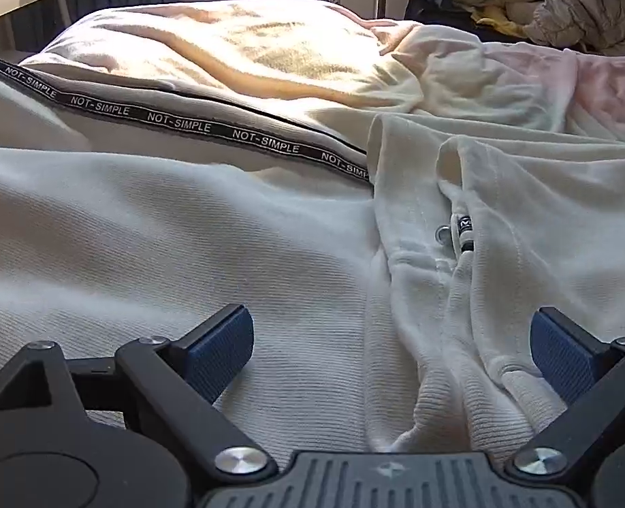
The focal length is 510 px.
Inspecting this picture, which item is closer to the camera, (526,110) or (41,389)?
(41,389)

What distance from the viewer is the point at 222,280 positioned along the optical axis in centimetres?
18.8

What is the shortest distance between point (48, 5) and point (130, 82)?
3.777 feet

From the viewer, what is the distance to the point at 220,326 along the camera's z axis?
0.422 ft

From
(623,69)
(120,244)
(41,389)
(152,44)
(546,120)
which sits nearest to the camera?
(41,389)

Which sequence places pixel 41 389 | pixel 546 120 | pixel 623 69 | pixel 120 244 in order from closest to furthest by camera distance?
pixel 41 389
pixel 120 244
pixel 546 120
pixel 623 69

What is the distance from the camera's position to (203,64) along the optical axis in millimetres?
405

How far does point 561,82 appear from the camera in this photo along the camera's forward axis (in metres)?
0.408

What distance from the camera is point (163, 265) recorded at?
187 mm

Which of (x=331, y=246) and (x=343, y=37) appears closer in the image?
(x=331, y=246)

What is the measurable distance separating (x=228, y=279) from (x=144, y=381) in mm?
101

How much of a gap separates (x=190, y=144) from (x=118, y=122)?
0.045 m

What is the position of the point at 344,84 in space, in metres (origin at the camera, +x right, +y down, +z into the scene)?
(0.022, -0.129, 0.373)

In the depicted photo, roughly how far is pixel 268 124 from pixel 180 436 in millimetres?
236

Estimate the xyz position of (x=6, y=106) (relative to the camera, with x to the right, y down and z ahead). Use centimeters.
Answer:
(-17.6, -7.5, 24.2)

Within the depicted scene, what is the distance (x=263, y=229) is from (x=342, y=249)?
0.108 feet

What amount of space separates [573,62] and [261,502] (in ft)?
1.705

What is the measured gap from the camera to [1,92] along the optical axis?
242 mm

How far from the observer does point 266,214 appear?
21.1cm

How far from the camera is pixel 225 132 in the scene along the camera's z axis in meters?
0.278

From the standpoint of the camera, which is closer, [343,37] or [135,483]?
[135,483]

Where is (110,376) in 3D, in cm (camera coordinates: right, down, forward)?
(-4.1, 2.5, 9.5)

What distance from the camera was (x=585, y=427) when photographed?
0.066m
